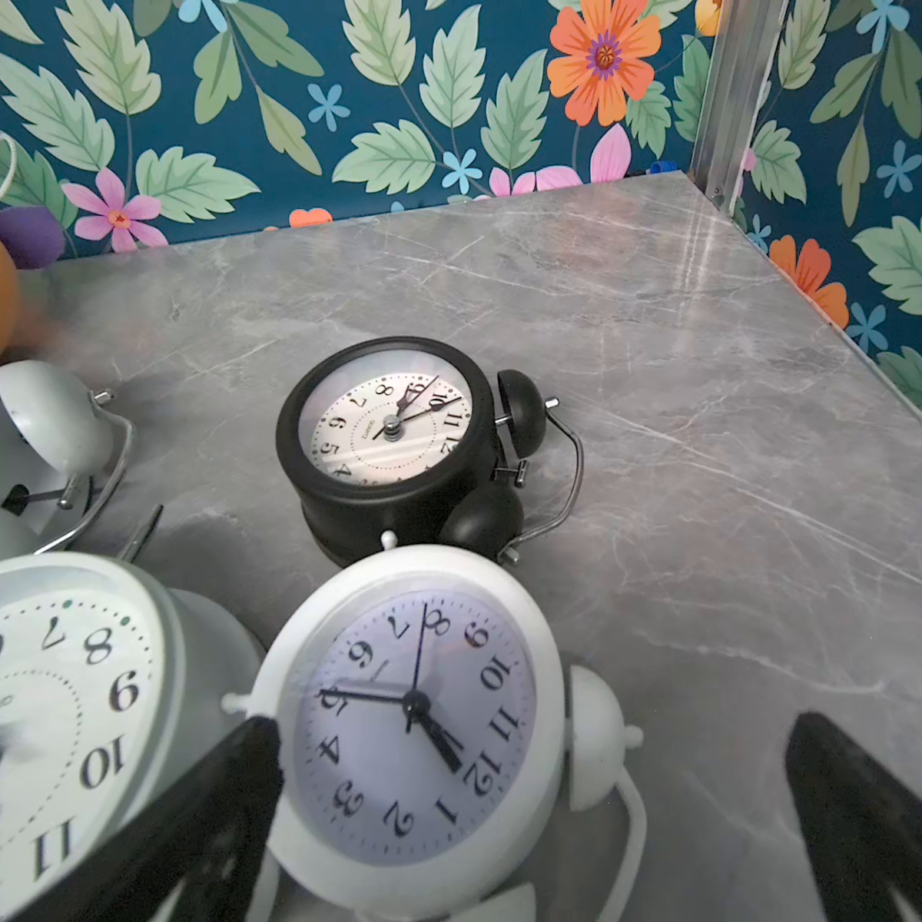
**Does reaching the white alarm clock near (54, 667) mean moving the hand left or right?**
Left.

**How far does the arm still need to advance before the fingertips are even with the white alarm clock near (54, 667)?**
31 millimetres.

